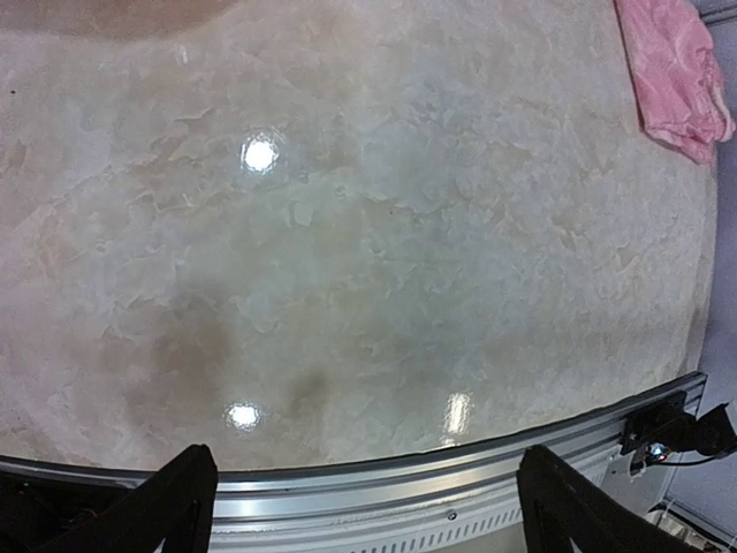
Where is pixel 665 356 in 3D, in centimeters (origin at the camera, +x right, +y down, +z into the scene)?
(45.2, 13.0, 46.4)

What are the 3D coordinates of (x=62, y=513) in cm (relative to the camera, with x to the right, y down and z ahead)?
(-25.0, 20.0, 21.3)

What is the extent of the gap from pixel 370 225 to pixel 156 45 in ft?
0.679

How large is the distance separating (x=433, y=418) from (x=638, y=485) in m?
0.514

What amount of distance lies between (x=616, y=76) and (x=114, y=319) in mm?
562

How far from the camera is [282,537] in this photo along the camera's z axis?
28.9 cm

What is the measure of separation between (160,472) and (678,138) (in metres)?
0.617

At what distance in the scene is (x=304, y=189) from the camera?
266 millimetres

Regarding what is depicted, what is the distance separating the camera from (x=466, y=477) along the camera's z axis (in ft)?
1.142

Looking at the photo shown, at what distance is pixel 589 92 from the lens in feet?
1.148

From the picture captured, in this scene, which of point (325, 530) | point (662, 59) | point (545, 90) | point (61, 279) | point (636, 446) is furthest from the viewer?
point (636, 446)

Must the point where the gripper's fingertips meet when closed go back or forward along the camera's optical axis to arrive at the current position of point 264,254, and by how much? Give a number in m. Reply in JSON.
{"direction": "forward", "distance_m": 0.169}

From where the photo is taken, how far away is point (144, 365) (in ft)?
0.791

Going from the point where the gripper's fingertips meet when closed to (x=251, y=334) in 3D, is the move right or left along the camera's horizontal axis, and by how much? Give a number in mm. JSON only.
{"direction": "left", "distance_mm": 80}

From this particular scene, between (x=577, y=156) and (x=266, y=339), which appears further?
(x=577, y=156)

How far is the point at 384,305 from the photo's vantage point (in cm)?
29.6

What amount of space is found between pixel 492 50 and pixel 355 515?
0.440m

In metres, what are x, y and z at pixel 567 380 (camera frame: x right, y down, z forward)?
(0.221, 0.121, 0.380)

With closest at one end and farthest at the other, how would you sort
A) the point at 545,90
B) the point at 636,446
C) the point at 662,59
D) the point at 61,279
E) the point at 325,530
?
the point at 61,279 < the point at 325,530 < the point at 545,90 < the point at 662,59 < the point at 636,446

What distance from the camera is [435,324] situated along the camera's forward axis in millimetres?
313

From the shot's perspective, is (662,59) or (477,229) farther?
(662,59)

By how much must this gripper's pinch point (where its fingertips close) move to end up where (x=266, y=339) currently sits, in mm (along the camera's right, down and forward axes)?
(-70, -4, 176)

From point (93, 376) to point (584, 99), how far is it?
20.31 inches

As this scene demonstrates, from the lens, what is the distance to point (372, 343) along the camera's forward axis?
296 mm

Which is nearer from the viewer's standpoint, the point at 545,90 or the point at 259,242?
the point at 259,242

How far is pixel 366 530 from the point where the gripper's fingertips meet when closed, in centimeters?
29.6

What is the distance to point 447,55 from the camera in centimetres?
29.0
